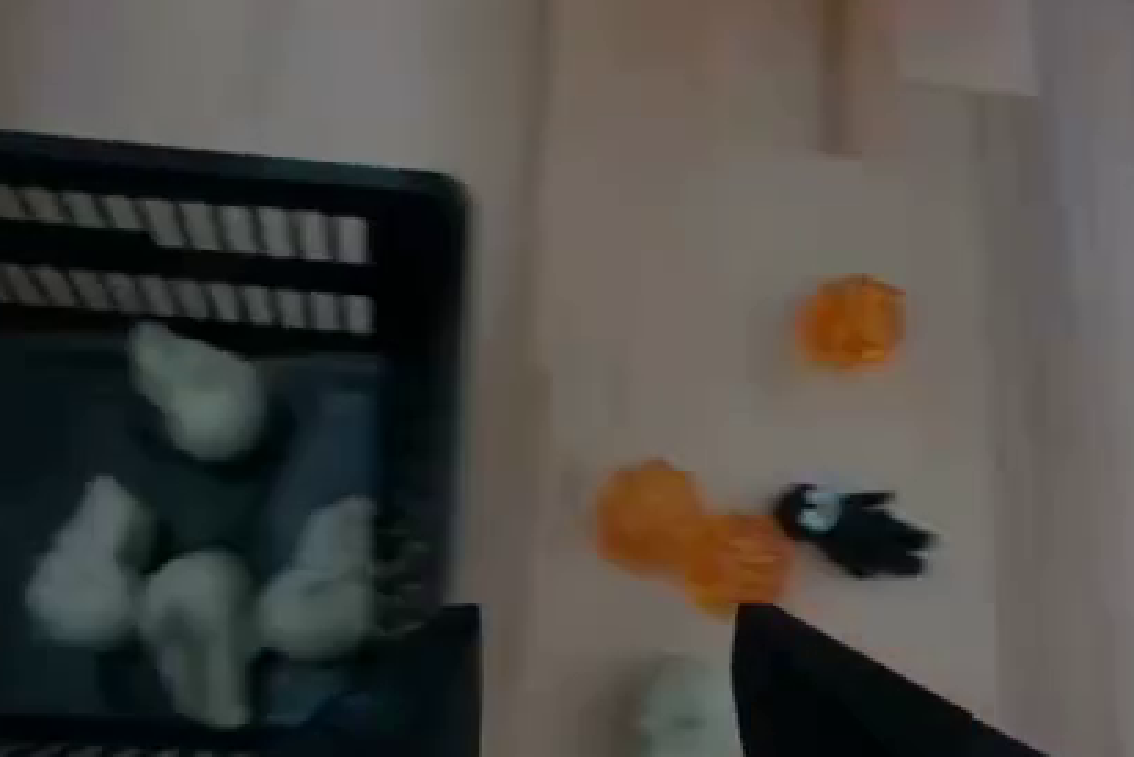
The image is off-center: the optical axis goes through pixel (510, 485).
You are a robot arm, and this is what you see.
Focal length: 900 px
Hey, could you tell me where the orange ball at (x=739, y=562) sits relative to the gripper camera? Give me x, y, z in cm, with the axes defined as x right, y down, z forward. (4.7, 1.6, 19.3)
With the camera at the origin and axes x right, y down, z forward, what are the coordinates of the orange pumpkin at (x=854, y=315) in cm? (7.8, -4.0, 20.7)
